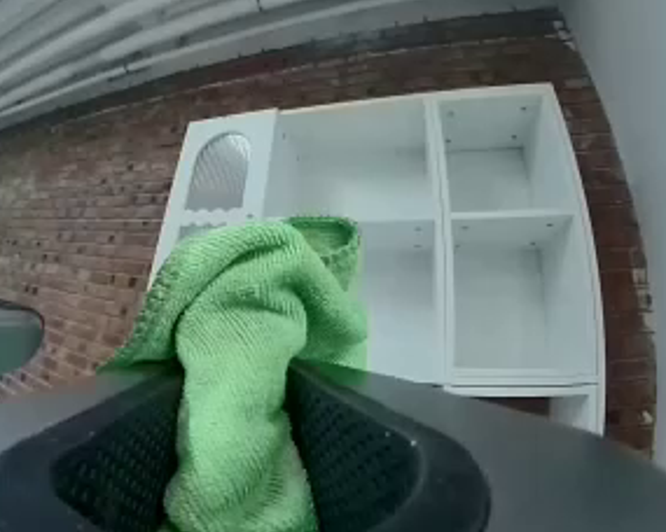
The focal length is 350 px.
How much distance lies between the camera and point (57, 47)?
1211 millimetres

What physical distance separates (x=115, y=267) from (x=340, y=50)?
1.32 m

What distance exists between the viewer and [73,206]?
143.4 cm

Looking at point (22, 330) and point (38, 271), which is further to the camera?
point (38, 271)

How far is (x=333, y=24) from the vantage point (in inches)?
52.30

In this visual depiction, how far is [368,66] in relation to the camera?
1.26 m

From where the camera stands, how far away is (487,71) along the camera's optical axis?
114.5 centimetres

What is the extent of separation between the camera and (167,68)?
1.52 metres

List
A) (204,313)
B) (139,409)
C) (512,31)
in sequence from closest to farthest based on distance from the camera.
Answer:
(139,409)
(204,313)
(512,31)

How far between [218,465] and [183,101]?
1.73m

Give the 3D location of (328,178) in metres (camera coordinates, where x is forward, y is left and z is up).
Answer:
(1.101, 0.009, 0.274)

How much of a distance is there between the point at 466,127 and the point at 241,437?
3.260 feet

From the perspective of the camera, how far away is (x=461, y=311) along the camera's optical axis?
3.056 feet

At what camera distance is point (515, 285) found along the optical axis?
3.009ft

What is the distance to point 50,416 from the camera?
5.9cm

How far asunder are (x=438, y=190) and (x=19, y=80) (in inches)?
99.68

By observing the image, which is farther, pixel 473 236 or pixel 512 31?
pixel 512 31

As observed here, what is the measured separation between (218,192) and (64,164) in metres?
1.42

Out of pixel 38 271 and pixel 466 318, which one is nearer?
pixel 466 318

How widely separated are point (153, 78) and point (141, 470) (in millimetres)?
2040

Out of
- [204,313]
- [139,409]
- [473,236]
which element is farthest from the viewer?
[473,236]

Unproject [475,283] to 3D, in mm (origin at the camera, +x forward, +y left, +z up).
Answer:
(939, -370, -52)

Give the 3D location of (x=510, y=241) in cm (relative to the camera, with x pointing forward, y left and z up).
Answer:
(86.8, -43.8, 4.8)
